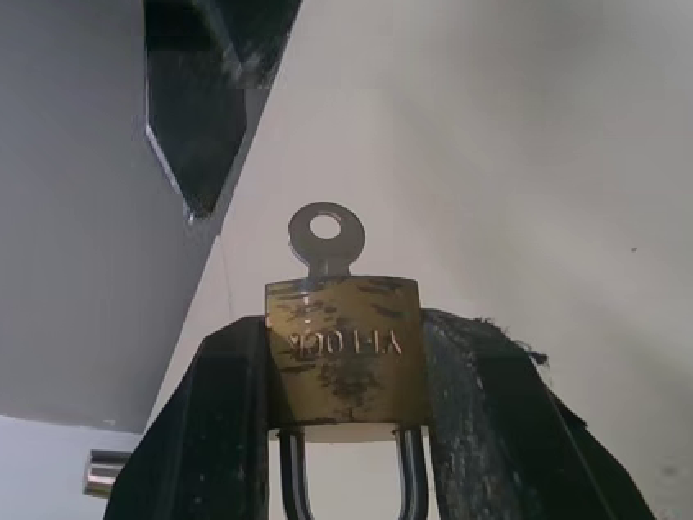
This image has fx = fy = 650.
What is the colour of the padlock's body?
The padlock's body is a golden brass colour.
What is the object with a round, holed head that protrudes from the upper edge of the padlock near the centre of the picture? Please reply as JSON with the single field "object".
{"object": "key"}
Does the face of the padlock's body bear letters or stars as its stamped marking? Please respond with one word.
Letters
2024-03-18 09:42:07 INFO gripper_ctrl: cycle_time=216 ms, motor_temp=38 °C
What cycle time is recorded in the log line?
The recorded cycle time is 216 ms.
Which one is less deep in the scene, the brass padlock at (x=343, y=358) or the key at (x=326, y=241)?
The brass padlock
